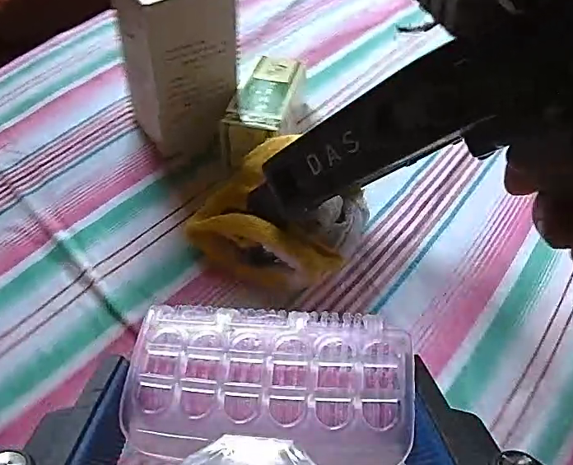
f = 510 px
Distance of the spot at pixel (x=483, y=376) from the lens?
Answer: Roughly 0.20 m.
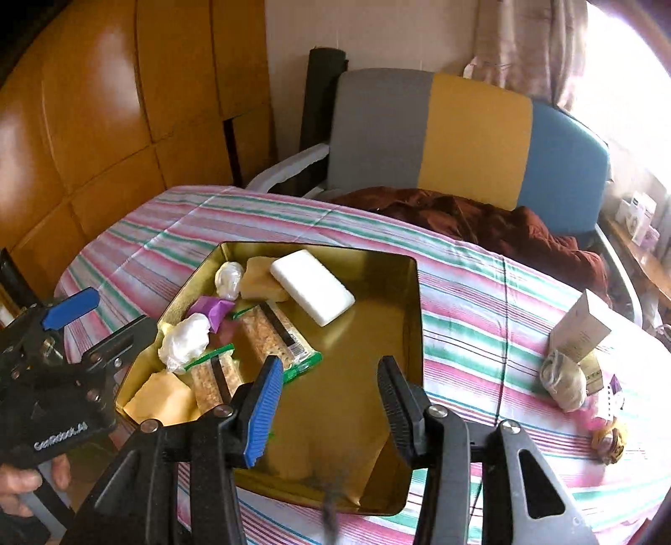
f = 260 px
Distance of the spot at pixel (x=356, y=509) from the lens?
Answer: Roughly 0.16 m.
